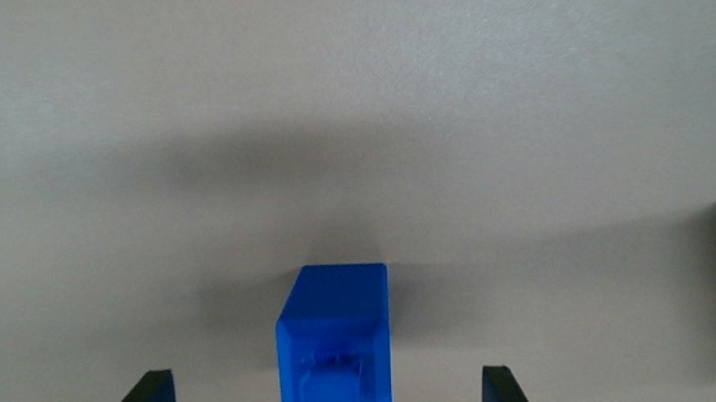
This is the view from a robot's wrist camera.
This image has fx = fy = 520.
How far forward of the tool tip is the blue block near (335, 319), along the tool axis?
Around 4.1 centimeters.
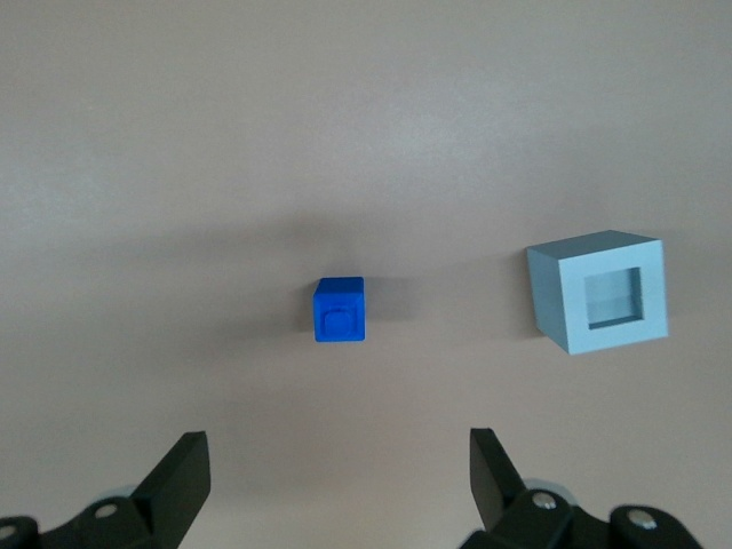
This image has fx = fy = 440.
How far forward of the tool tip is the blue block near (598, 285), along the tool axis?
Around 24.4 centimeters.
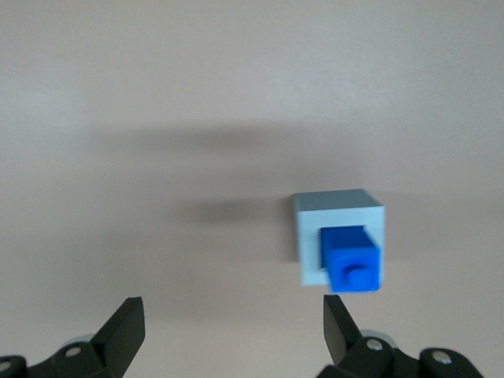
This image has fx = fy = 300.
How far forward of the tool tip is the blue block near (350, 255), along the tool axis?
Around 14.2 centimeters.
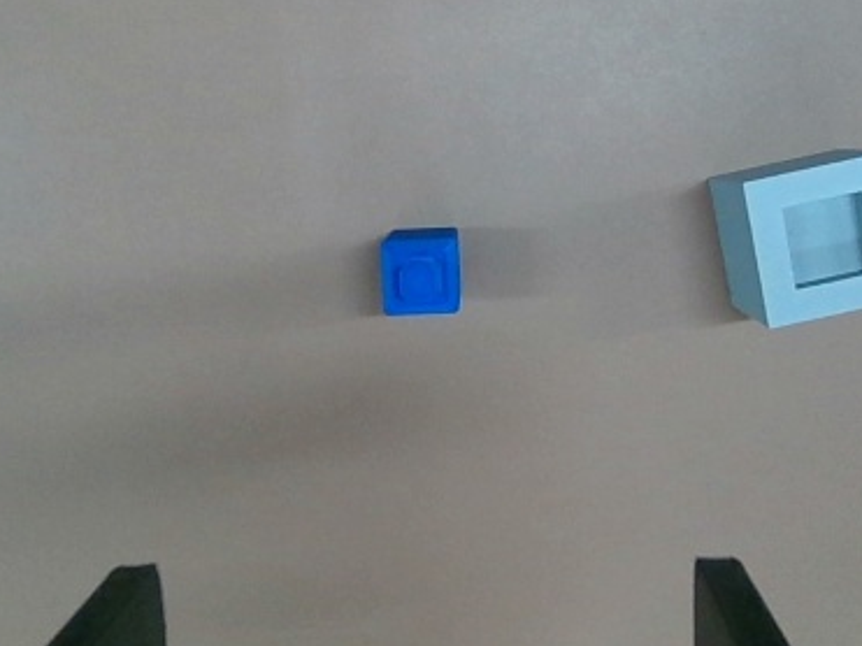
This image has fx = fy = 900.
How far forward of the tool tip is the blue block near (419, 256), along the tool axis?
Around 38.1 centimeters.
